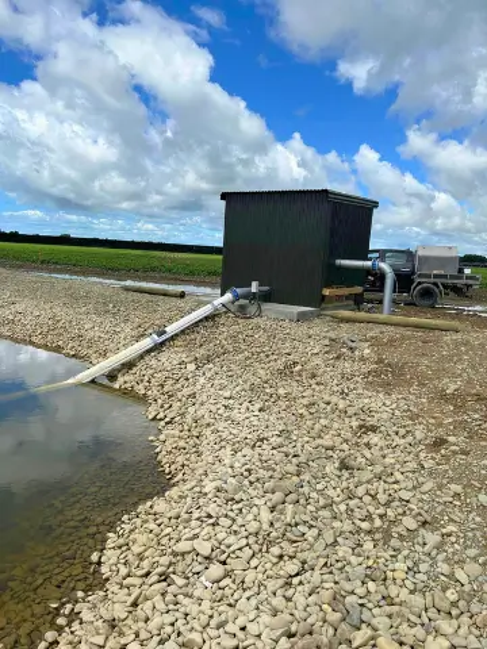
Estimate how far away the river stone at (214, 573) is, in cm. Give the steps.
Edges: (204, 573), (226, 573)
Actual span ≈ 21.4 cm
Span in pixels = 226 − 204 = 22 px
Focal length ≈ 510 px
Depth = focal length × actual span / span in pixels = 510 × 21.4 / 22 = 496.1 cm
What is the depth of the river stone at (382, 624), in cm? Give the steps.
Edges: (370, 623), (391, 623)
Actual span ≈ 17.4 cm
Span in pixels = 391 − 370 = 21 px
Depth = focal length × actual span / span in pixels = 510 × 17.4 / 21 = 422.6 cm
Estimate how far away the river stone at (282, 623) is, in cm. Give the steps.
Edges: (269, 625), (293, 619)
Actual span ≈ 20.4 cm
Span in pixels = √((293 − 269)² + (625 − 619)²) = 25 px
Depth = focal length × actual span / span in pixels = 510 × 20.4 / 25 = 416.2 cm
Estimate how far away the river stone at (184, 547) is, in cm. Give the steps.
Edges: (173, 548), (193, 546)
Actual span ≈ 21.8 cm
Span in pixels = √((193 − 173)² + (548 − 546)²) = 20 px
Depth = focal length × actual span / span in pixels = 510 × 21.8 / 20 = 555.9 cm
